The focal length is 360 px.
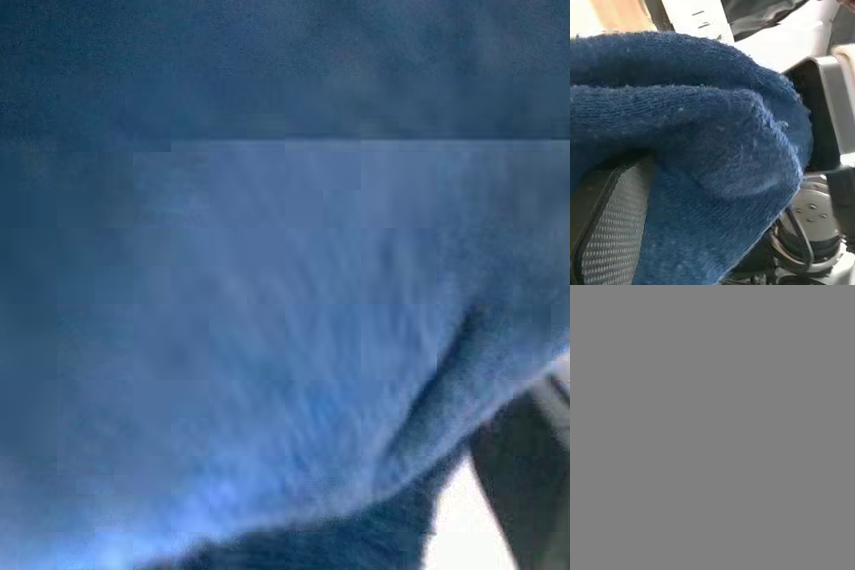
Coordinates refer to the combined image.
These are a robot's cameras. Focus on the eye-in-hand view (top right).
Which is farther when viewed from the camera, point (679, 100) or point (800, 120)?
point (800, 120)

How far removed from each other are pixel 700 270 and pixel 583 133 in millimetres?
60

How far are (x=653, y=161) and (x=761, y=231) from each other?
0.046 m

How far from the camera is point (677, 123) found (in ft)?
0.297

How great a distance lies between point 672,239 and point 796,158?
0.046 meters

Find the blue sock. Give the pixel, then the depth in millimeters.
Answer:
[627, 141], 91 millimeters

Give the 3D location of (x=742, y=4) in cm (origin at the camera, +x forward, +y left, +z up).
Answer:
(84.9, -7.4, 33.4)

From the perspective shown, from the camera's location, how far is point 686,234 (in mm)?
115

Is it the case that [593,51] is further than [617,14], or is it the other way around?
[617,14]

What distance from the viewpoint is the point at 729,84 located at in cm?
10.0

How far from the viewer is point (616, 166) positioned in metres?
0.080

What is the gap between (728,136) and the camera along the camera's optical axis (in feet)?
0.307

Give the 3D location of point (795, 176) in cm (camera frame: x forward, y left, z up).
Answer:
(11.0, -2.6, -1.1)

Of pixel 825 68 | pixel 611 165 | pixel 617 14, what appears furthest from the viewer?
pixel 617 14

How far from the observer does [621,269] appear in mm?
76

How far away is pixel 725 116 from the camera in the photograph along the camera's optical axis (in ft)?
0.296

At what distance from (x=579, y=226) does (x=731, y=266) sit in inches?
2.72

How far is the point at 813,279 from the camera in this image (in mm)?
296
